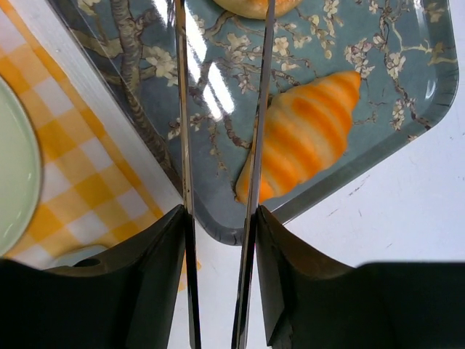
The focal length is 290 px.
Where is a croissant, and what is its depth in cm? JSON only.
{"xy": [309, 118], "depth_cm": 22.7}
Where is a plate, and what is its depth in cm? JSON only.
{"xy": [19, 158], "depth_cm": 21.3}
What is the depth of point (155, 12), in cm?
21.5
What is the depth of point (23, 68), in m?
0.199
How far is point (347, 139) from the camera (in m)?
0.297
